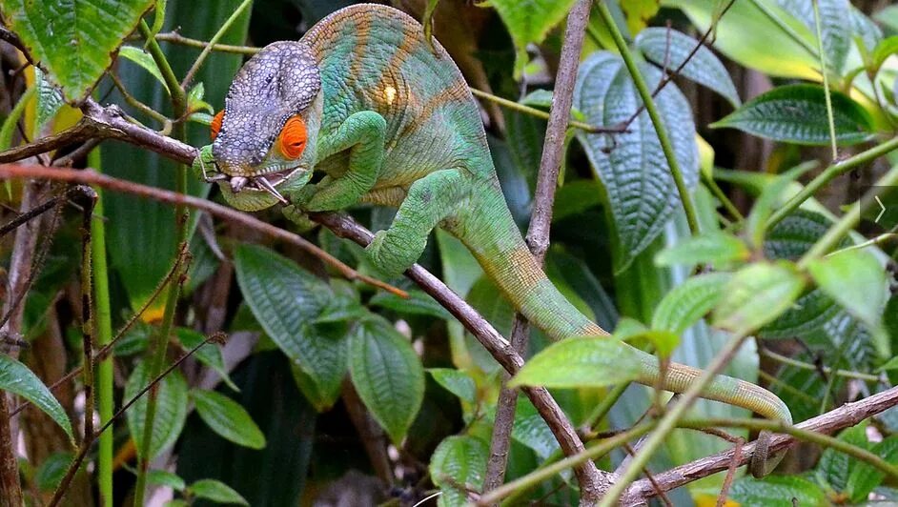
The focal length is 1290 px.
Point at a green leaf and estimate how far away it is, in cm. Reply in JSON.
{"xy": [635, 149], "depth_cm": 61.5}
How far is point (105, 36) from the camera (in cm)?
34.6
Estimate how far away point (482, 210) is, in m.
0.526
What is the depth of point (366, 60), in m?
0.518
